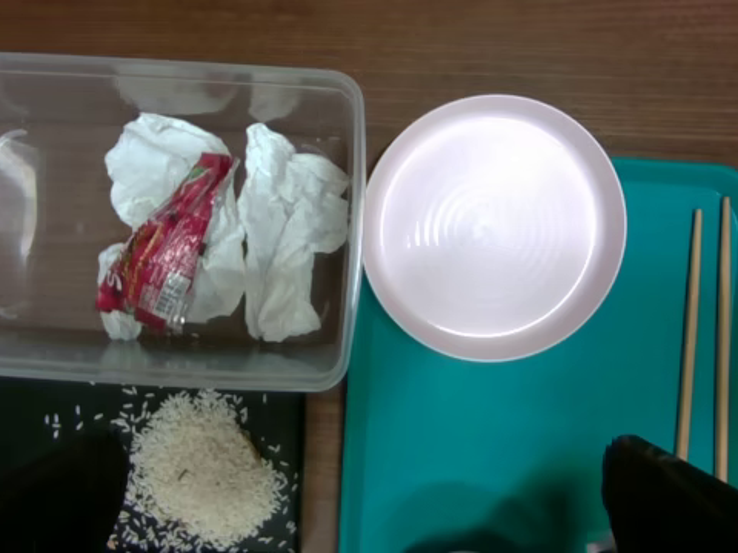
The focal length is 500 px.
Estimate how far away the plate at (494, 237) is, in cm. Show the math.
Actual span: about 18.8 cm
Opposite edges: (495, 96), (495, 360)
Apparent span = 360 - 96 = 264 px
Depth = focal length * actual span / apparent span = 500 * 18.8 / 264 = 35.6 cm
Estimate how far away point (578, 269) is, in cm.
36.5
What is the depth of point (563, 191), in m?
0.362
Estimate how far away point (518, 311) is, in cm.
37.2
